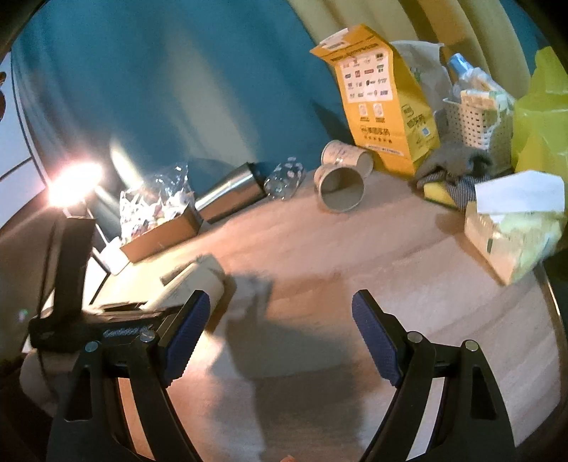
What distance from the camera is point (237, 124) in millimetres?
455

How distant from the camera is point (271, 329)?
0.714 feet

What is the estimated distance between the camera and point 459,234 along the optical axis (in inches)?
7.60

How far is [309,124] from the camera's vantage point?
1.504 feet

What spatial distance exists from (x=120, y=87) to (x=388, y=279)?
673mm

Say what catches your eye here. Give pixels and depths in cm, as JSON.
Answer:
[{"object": "held cup", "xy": [198, 280], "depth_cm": 24.5}]

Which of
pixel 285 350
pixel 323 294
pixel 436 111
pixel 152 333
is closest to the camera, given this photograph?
pixel 152 333

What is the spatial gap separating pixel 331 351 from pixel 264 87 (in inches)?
19.45

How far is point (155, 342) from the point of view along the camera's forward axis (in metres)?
0.07

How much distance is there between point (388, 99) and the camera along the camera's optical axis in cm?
24.1

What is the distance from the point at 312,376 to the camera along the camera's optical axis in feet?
0.52

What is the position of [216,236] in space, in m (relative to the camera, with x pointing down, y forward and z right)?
(0.007, 0.442, -0.135)

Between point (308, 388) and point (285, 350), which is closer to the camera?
point (308, 388)

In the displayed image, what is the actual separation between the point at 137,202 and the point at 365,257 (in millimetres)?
555

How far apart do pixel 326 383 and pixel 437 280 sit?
0.14m

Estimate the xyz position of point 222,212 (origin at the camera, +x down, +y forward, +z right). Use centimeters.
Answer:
(-4.7, 48.2, -13.3)

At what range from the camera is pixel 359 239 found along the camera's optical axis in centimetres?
27.0

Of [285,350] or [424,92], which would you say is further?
[424,92]
